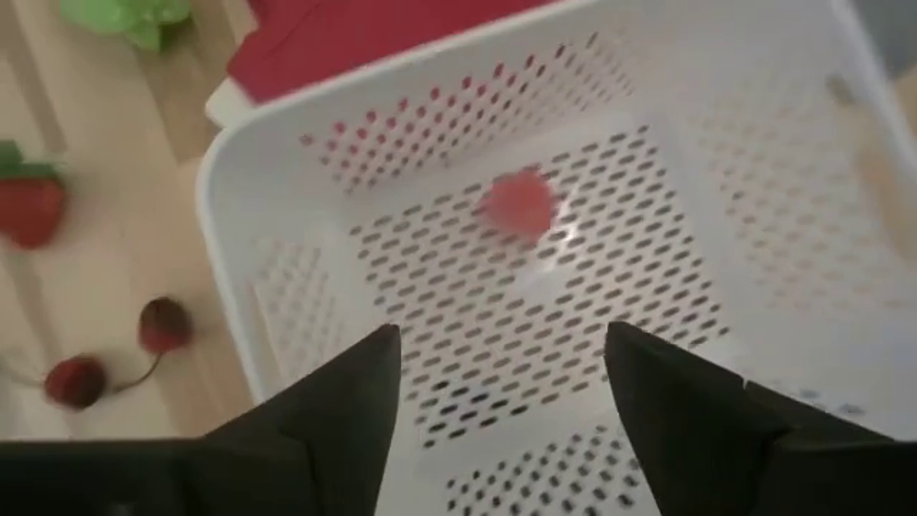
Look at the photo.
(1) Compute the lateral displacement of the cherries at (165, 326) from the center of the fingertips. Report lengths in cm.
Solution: 13.5cm left
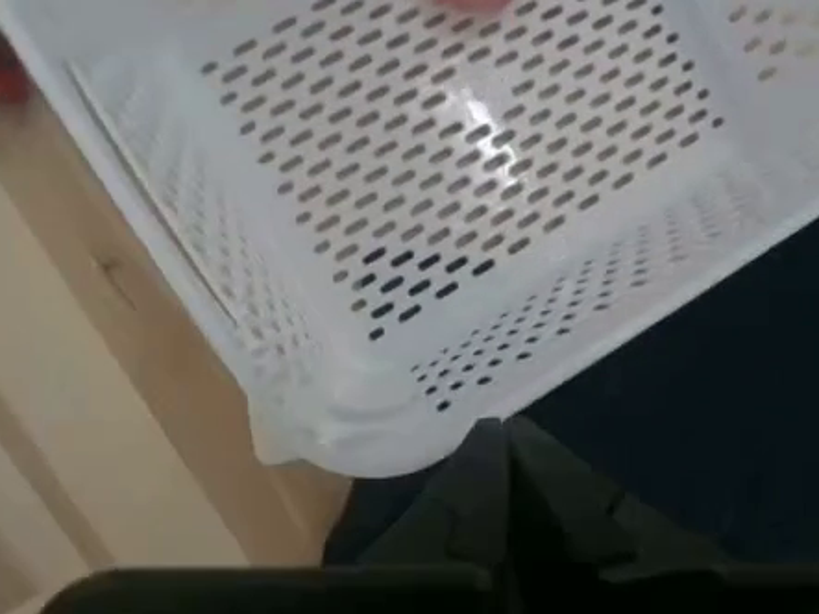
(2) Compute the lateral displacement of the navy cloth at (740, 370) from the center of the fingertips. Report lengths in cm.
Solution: 9.7cm right
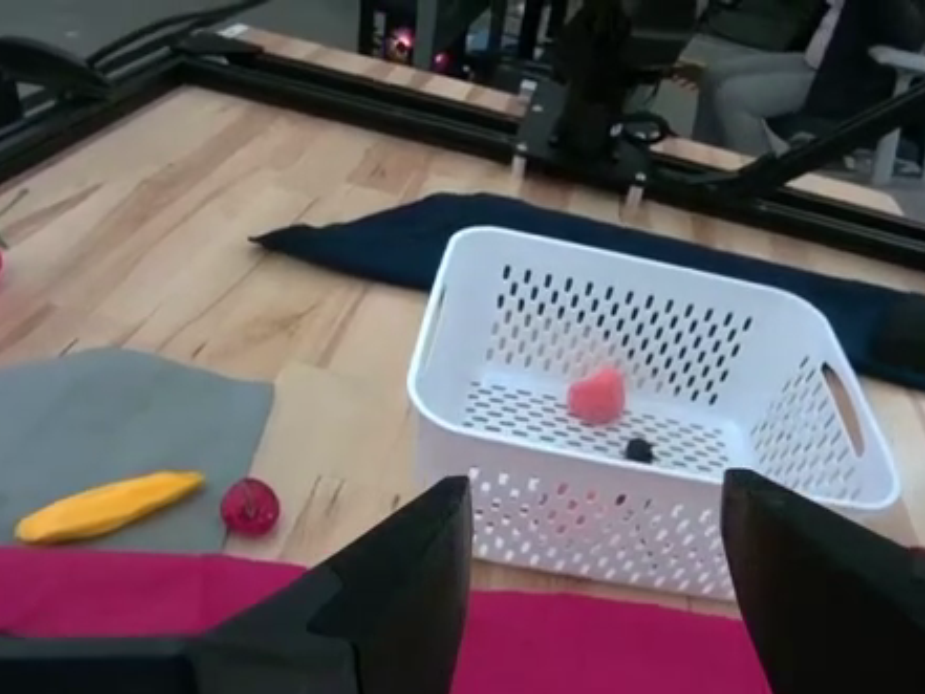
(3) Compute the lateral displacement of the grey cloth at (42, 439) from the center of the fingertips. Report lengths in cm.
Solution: 21.6cm left
